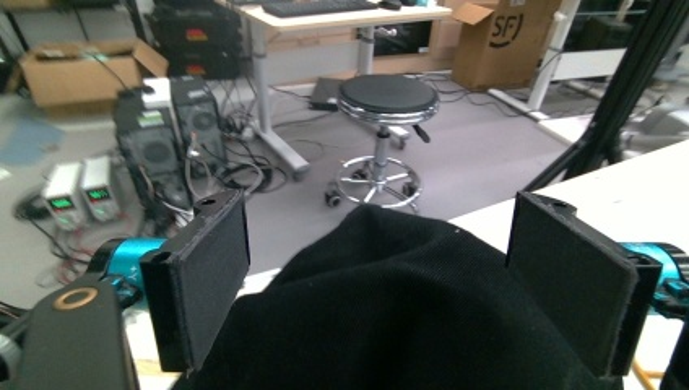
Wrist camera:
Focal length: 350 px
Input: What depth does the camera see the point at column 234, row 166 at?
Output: 1.51 m
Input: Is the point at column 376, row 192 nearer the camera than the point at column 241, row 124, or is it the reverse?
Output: The point at column 376, row 192
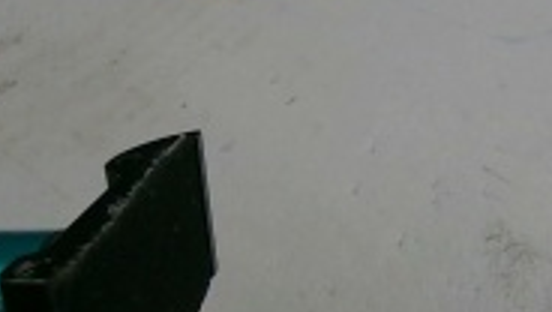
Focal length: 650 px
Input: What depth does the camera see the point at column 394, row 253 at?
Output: 0.22 m
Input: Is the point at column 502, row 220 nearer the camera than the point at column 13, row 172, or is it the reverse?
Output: The point at column 502, row 220
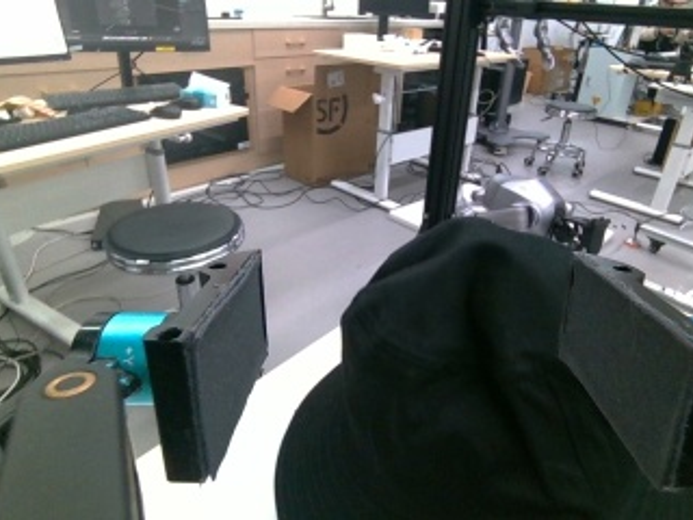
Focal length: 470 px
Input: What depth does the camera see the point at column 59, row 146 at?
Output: 1.18 m
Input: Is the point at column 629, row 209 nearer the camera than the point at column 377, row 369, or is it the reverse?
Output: The point at column 377, row 369
